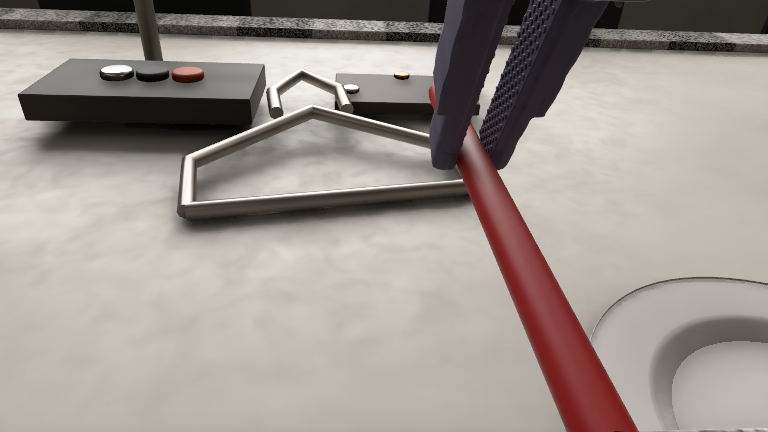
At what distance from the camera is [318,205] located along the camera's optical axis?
47.5cm

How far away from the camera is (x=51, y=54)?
82.0cm

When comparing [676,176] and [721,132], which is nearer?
[676,176]

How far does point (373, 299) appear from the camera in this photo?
0.384m

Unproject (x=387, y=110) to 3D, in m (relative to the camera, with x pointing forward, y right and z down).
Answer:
(0.659, 0.004, -0.130)

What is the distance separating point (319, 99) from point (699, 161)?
0.465m

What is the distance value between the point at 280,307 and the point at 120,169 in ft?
0.873

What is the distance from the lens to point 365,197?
1.585 ft

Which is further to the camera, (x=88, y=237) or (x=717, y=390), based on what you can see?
(x=88, y=237)

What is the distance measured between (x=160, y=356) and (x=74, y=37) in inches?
31.14

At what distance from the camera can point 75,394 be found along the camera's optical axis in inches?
11.97

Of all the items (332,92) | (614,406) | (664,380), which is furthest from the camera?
(332,92)

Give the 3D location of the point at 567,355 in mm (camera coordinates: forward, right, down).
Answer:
(146, 50, 38)

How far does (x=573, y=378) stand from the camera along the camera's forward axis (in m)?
0.140

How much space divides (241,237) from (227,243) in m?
0.013

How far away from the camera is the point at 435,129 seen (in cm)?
25.8

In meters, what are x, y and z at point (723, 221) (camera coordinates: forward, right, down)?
(0.498, 0.315, 0.005)

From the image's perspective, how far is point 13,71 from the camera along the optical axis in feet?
2.456

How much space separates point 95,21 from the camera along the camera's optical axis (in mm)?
928

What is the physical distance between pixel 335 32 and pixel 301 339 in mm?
736

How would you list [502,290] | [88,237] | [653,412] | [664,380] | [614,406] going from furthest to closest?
[88,237], [502,290], [664,380], [653,412], [614,406]

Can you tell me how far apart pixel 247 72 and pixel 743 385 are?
57.7cm

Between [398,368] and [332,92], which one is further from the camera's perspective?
[332,92]
